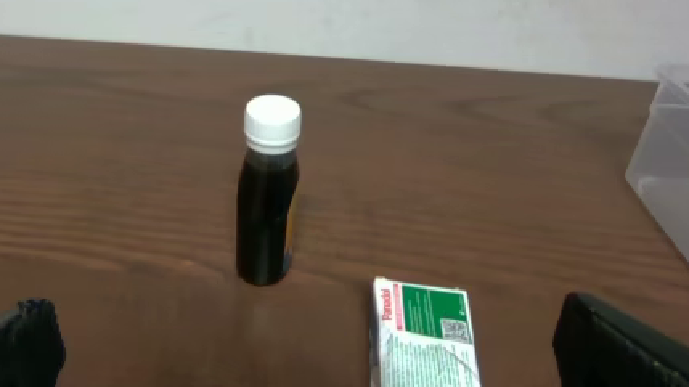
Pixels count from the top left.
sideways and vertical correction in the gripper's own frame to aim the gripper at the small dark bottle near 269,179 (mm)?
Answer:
Left by 14 millimeters, down by 71 millimeters.
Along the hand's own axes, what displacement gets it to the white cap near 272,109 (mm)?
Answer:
Left by 12 millimeters, down by 35 millimeters, forward by 180 millimeters.
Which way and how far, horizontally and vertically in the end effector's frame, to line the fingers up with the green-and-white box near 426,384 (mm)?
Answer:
Right by 59 millimeters, down by 131 millimeters.
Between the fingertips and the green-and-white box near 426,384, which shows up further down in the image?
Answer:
The green-and-white box near 426,384.
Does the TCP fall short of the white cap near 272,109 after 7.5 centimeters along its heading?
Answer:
Yep.
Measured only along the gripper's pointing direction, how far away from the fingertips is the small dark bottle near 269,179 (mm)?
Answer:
About 171 millimeters.
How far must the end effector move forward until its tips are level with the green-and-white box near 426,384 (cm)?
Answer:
About 9.1 centimeters.
